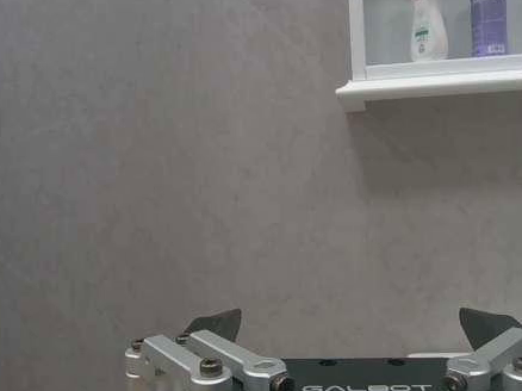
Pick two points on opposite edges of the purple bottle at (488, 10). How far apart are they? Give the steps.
Physical size ≈ 4.2 cm
Edge pixels: (471, 11), (505, 10)
Apparent size = √((505 - 471)² + (11 - 10)²) = 34 px
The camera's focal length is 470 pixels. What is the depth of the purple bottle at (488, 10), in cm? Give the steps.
Distance = focal length · physical size / apparent size = 470 · 4.2 / 34 = 58.1 cm
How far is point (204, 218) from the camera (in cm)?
72.8
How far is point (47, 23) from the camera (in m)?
0.735
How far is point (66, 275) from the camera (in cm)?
76.7
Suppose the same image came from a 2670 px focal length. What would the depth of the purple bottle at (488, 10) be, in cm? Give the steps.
Distance = focal length · physical size / apparent size = 2670 · 4.2 / 34 = 329.8 cm
